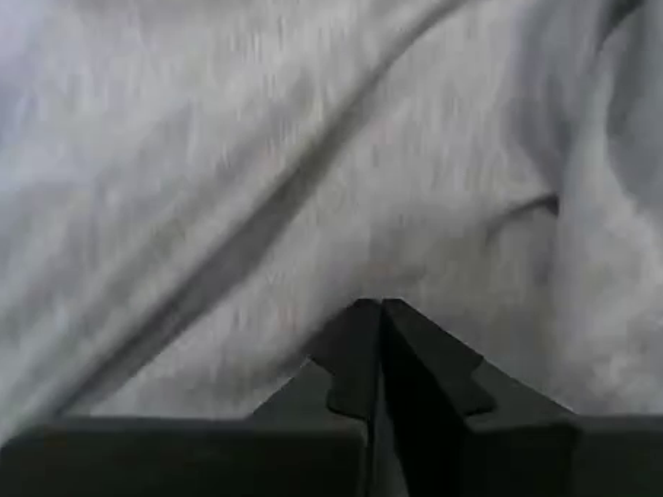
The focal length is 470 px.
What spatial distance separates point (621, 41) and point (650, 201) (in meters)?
0.046

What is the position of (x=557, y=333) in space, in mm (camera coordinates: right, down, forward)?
(52, 19, 107)

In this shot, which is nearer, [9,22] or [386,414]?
[386,414]

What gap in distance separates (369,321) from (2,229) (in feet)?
0.340

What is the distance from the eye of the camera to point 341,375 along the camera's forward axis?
0.227 ft

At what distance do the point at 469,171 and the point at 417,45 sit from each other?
0.040 meters

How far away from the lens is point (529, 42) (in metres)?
0.128

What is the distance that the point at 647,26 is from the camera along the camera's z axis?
121 millimetres

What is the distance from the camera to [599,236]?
0.359 ft

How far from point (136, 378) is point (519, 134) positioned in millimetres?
114

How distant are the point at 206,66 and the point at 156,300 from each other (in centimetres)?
6.6

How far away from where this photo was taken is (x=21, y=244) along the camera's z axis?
0.413 ft

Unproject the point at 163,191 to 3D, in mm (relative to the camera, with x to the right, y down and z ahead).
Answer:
(-43, -15, 123)

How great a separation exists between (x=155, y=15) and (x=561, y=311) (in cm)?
13.9

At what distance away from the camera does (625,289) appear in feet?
0.348

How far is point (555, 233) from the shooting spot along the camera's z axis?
0.377ft

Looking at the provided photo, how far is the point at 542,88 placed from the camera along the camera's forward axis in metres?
0.125

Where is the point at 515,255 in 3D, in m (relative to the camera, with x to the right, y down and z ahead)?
(0.045, 0.002, 0.115)

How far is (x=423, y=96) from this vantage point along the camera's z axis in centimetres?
12.6
